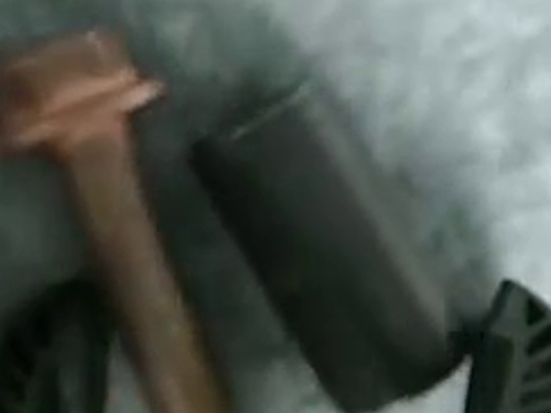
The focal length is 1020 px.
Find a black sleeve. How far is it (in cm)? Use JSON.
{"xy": [325, 237], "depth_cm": 10.7}
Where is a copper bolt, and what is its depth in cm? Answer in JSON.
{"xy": [134, 253], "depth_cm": 10.8}
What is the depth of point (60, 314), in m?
0.110
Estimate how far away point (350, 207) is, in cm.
10.8
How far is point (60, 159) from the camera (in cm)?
10.8
